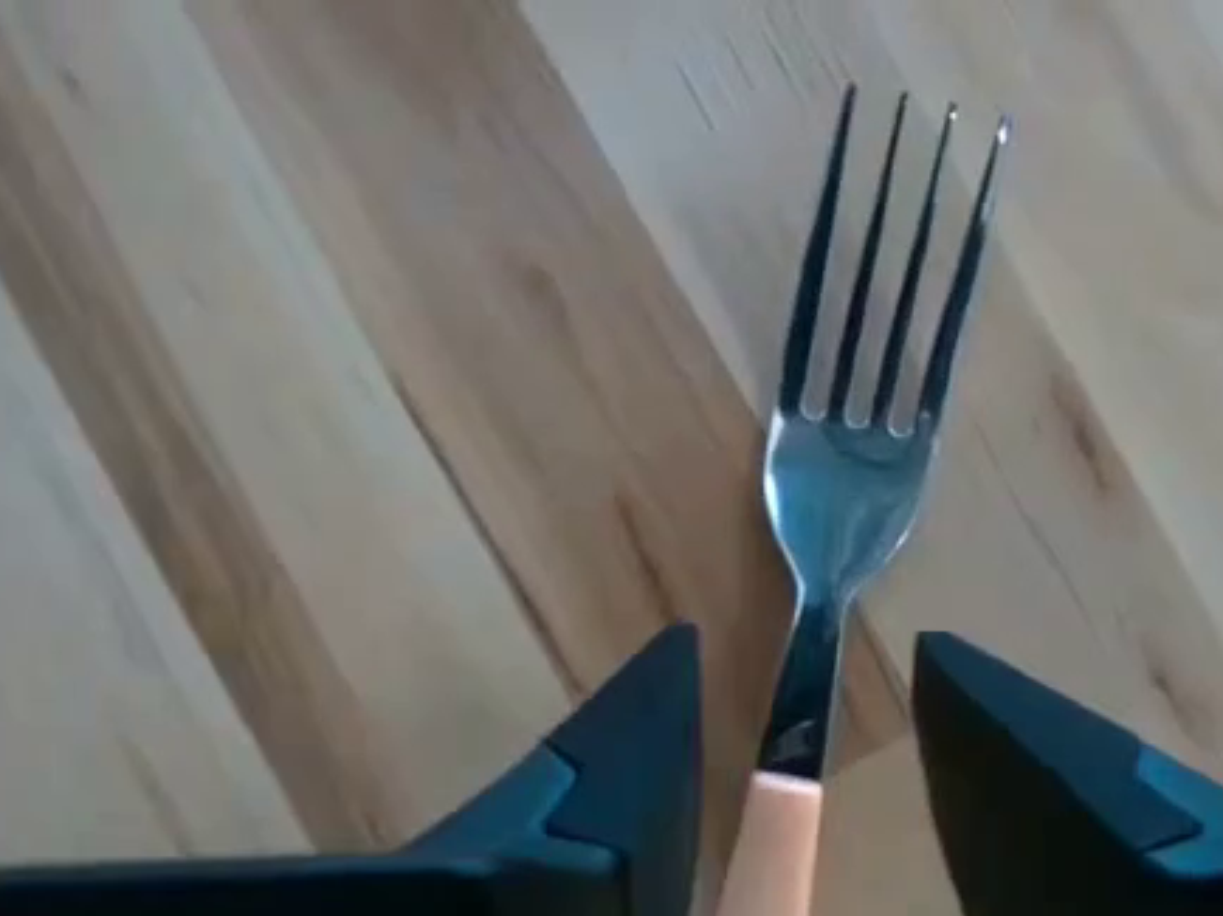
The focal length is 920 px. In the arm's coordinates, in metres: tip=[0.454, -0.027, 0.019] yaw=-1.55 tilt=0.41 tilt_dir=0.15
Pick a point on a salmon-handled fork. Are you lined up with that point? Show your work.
Salmon-handled fork: pixel (855, 483)
Where the gripper would land: (826, 648)
Error right in the image ≈ 0.003 m
Error up in the image ≈ 0.023 m
Image right, in the arm's axes = (cos(yaw), sin(yaw)) = (cos(-1.55), sin(-1.55)) = (0.021, -1.000)
Image up, in the arm's axes = (-sin(yaw), cos(yaw)) = (1.000, 0.021)
Move = error right × image right + error up × image up = 0.003 × (0.021, -1.000) + 0.023 × (1.000, 0.021) = (0.023, -0.003) m
Goal = tip + move = (0.454, -0.027) + (0.023, -0.003) = (0.477, -0.030) m
Length of the move = √(0.023² + (-0.003)²) = 0.023 m
Lined up (within 0.02 m)? 0.023 ≥ 0.02, so no
